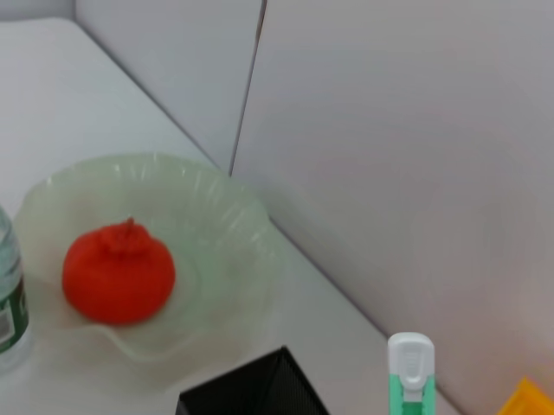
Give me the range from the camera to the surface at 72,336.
41.1 centimetres.
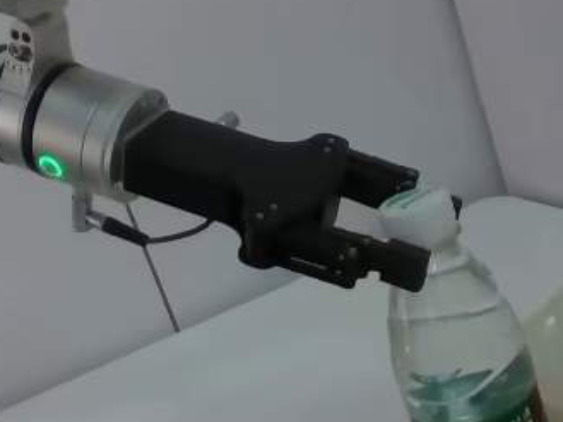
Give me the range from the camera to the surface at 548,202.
93.0 centimetres.
